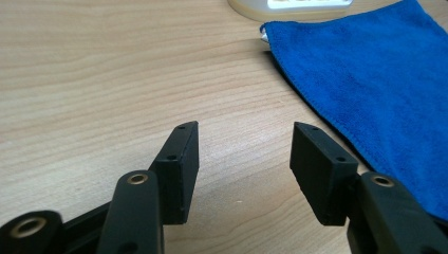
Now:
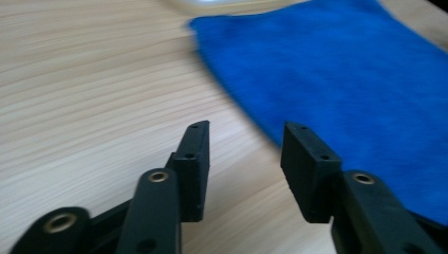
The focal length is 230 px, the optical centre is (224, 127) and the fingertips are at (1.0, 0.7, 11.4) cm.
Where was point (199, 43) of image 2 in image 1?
[271, 45]
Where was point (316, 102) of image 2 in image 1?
[377, 104]
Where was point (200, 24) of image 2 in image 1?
[271, 28]
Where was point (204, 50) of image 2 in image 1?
[275, 51]
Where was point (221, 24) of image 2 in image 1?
[290, 29]
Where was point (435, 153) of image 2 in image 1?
out of view
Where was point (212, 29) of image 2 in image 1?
[282, 32]
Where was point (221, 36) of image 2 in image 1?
[290, 39]
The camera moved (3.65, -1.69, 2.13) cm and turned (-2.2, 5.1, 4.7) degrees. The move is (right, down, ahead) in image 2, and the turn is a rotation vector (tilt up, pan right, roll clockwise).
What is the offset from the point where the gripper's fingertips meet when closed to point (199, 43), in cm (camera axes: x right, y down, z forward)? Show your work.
Same point in image 1: (271, 45)
Lens distortion: small
With the camera's turn undone = (271, 45) rotated by (2.2, -5.1, -4.7) degrees = (243, 33)
Parallax in x = 243 − 199 = 44 px
Pixels from centre = 243 − 224 = 19 px
Depth = (focal length × move right − pixels from centre × move ahead) ÷ parallax = (230 × 3.65 − 19 × 2.13) ÷ 44 = (839.5 − 40.47) ÷ 44 = 799.03 ÷ 44 = 18.2 cm
Right of the camera = (x − centre x) × depth ÷ focal length = (199 − 224) × 18.2 ÷ 230 = -2.0 cm
Down from the camera = (y − centre y) × depth ÷ focal length = (43 − 127) × 18.2 ÷ 230 = -6.6 cm
From the fingertips = (right, down, depth) − fingertips = (-2.0, -6.6, 18.2) − (1.0, 0.7, 11.4) = (-3.0, -7.3, 6.8) cm
Between the fingers? no
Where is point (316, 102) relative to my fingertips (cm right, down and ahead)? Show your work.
Same point in image 1: (377, 104)
Lens distortion: small
With the camera's turn undone = (377, 104) rotated by (2.2, -5.1, -4.7) degrees = (347, 85)
Parallax in x = 347 − 316 = 31 px
Pixels from centre = 347 − 224 = 123 px
Depth = (focal length × move right − pixels from centre × move ahead) ÷ parallax = (230 × 3.65 − 123 × 2.13) ÷ 31 = (839.5 − 261.99) ÷ 31 = 577.51 ÷ 31 = 18.6 cm
Right of the camera = (x − centre x) × depth ÷ focal length = (316 − 224) × 18.6 ÷ 230 = 7.4 cm
Down from the camera = (y − centre y) × depth ÷ focal length = (102 − 127) × 18.6 ÷ 230 = -2.0 cm
From the fingertips = (right, down, depth) − fingertips = (7.4, -2.0, 18.6) − (1.0, 0.7, 11.4) = (6.4, -2.7, 7.2) cm
Between the fingers? no
